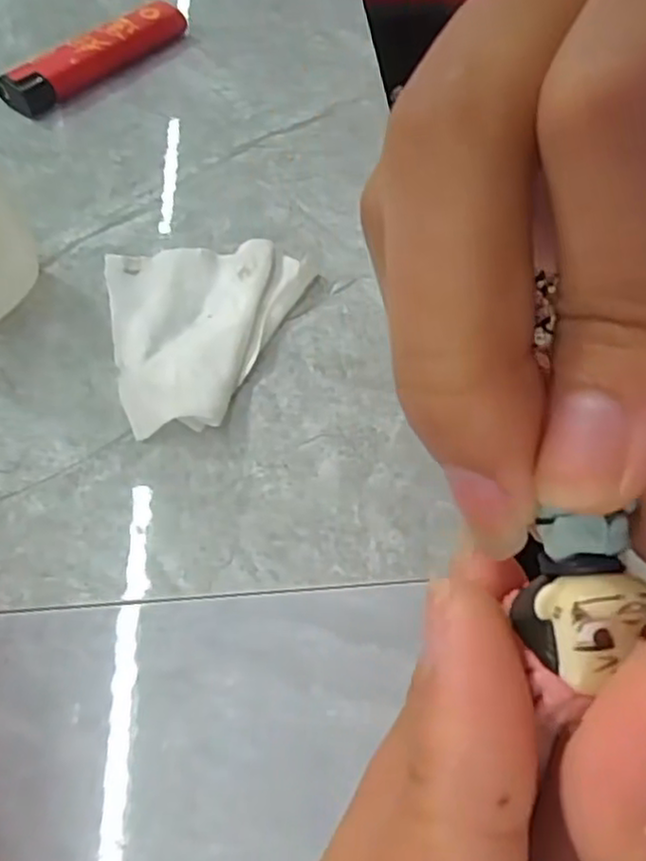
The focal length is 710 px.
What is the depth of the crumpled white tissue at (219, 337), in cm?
19.0
